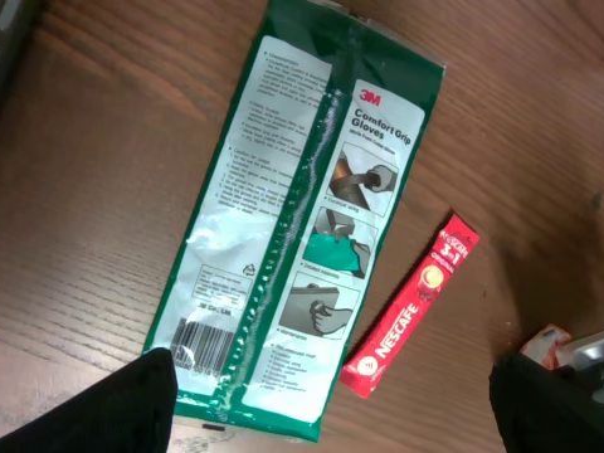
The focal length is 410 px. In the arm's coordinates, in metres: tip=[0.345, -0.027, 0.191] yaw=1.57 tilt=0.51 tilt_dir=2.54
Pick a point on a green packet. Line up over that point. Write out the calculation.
Green packet: pixel (336, 93)
Where the gripper would land: (244, 265)
Error right in the image ≈ 0.062 m
Error up in the image ≈ 0.118 m
Image right, in the arm's axes = (cos(yaw), sin(yaw)) = (cos(1.57), sin(1.57)) = (0.001, 1.000)
Image up, in the arm's axes = (-sin(yaw), cos(yaw)) = (-1.000, 0.001)
Move = error right * image right + error up * image up = 0.062 * (0.001, 1.000) + 0.118 * (-1.000, 0.001) = (-0.118, 0.062) m
New position = tip + move = (0.345, -0.027) + (-0.118, 0.062) = (0.227, 0.035) m
Length of the move = sqrt((-0.118)^2 + 0.062^2) = 0.133 m
Lined up before moving (within 0.02 m)? 0.133 >= 0.02, so no
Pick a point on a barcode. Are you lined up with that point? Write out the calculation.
Barcode: pixel (199, 344)
Where the gripper would land: (244, 265)
Error right in the image ≈ -0.029 m
Error up in the image ≈ -0.051 m
Image right, in the arm's axes = (cos(yaw), sin(yaw)) = (cos(1.57), sin(1.57)) = (0.001, 1.000)
Image up, in the arm's axes = (-sin(yaw), cos(yaw)) = (-1.000, 0.001)
Move = error right * image right + error up * image up = -0.029 * (0.001, 1.000) + (-0.051) * (-1.000, 0.001) = (0.051, -0.029) m
New position = tip + move = (0.345, -0.027) + (0.051, -0.029) = (0.396, -0.056) m
Length of the move = sqrt(0.051^2 + (-0.029)^2) = 0.059 m
Lined up (within 0.02 m)? 0.059 >= 0.02, so no
